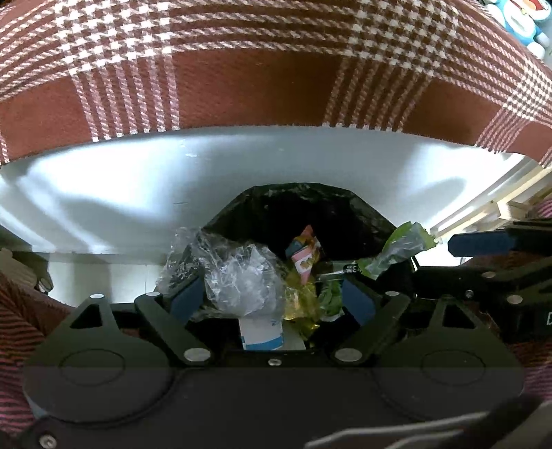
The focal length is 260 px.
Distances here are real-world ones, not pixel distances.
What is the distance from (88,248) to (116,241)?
0.413ft

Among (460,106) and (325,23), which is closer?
(325,23)

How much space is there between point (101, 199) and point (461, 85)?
0.519m

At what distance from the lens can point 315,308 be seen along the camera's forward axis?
13.70 inches

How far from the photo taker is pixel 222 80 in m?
0.168

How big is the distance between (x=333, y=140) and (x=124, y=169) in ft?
0.941

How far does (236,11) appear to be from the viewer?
0.121 metres

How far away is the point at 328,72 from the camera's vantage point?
0.555ft

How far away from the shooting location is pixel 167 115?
187 millimetres

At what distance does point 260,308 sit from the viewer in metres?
0.283

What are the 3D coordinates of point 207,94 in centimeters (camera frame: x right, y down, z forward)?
(-5.1, -9.4, 17.6)

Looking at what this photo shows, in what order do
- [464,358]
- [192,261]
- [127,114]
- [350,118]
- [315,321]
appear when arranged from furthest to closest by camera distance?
[315,321] → [192,261] → [350,118] → [127,114] → [464,358]

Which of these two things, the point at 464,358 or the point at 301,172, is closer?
the point at 464,358

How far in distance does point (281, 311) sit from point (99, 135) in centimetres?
28.1

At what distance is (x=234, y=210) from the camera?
0.969 ft

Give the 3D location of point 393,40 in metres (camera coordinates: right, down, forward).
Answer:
(0.087, -0.131, 0.141)

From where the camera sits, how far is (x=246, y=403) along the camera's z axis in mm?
40
